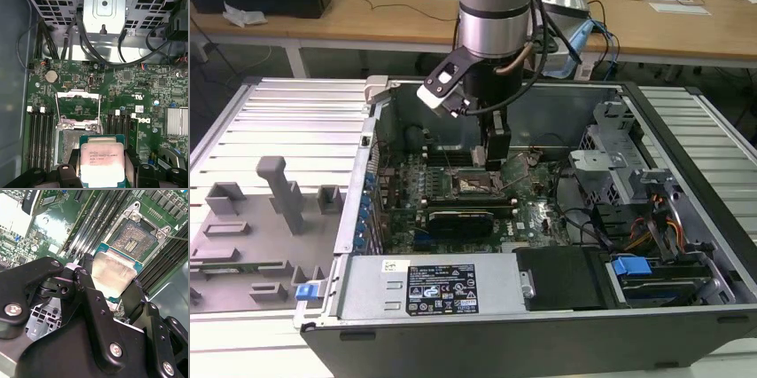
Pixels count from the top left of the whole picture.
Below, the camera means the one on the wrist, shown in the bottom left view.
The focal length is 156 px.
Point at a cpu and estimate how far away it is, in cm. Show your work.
Pixel: (112, 273)
Edges: (93, 258), (128, 284)
Apparent size = sqrt((128 - 93)^2 + (284 - 258)^2) = 44 px
True size: about 4.1 cm
Distance from the camera = focal length * true size / apparent size = 156 * 4.1 / 44 = 14.5 cm
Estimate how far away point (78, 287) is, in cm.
9.7
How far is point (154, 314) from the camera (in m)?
0.11
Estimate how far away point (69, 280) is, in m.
0.10
